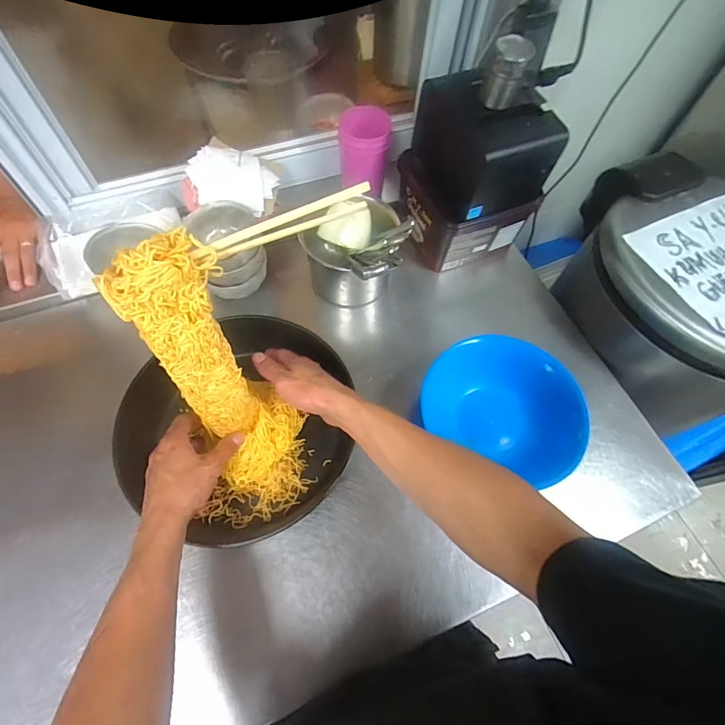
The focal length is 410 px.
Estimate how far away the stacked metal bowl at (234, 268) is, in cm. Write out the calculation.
Opposite edges: (212, 202), (249, 296)
Real size ≈ 15.5 cm
Size in pixels = √((249 − 212)² + (296 − 202)²) = 101 px
Depth = focal length × real size / size in pixels = 410 × 15.5 / 101 = 62.9 cm
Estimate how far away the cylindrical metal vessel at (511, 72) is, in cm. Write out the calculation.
Opposite edges: (517, 34), (493, 110)
Real size ≈ 10.4 cm
Size in pixels = √((517 − 493)² + (110 − 34)²) = 80 px
Depth = focal length × real size / size in pixels = 410 × 10.4 / 80 = 53.3 cm
